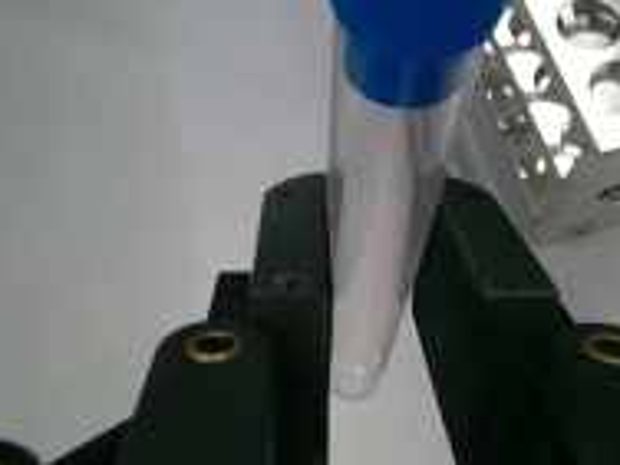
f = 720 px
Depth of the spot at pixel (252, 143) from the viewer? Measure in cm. 28.3 centimetres from the camera.
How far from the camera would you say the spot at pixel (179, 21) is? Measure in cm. It's roughly 30.6 centimetres from the lens.
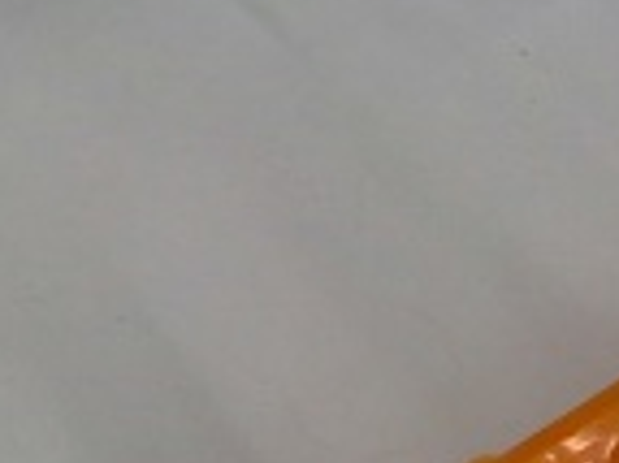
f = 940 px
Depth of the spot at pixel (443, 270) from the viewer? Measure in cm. 22.7 centimetres from the camera.
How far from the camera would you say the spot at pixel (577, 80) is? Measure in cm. It's roughly 25.6 centimetres from the lens.
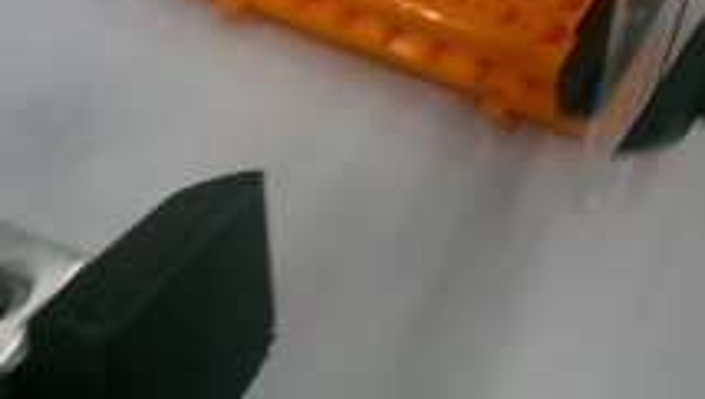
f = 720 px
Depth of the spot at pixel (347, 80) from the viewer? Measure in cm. 33.6 centimetres from the camera.
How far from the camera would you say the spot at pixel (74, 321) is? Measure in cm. It's roughly 6.8 centimetres from the lens.
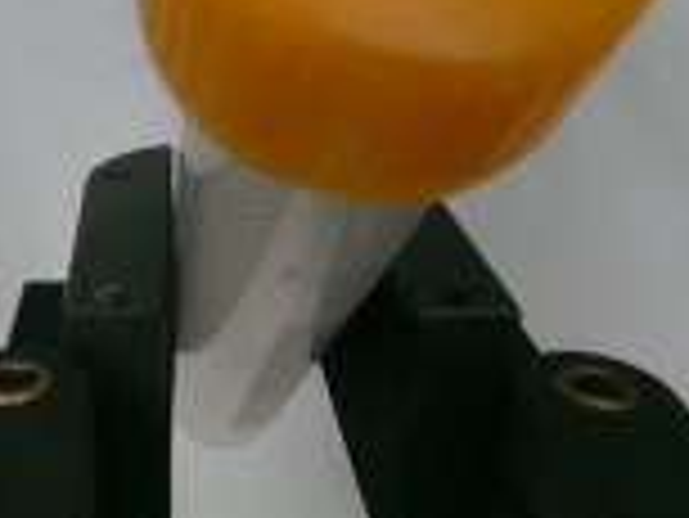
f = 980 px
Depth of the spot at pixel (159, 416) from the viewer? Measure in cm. 7.6 centimetres from the camera.
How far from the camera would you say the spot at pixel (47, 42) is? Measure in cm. It's roughly 22.3 centimetres from the lens.
